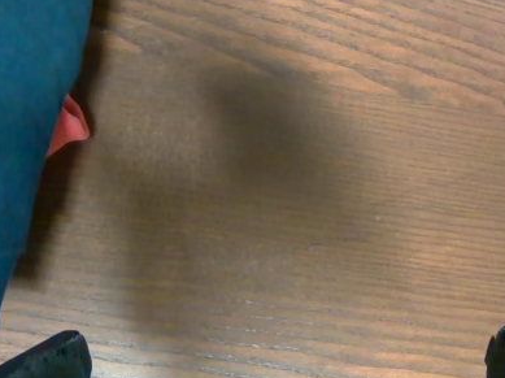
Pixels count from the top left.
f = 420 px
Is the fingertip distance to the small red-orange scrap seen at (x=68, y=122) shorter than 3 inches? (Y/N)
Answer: N
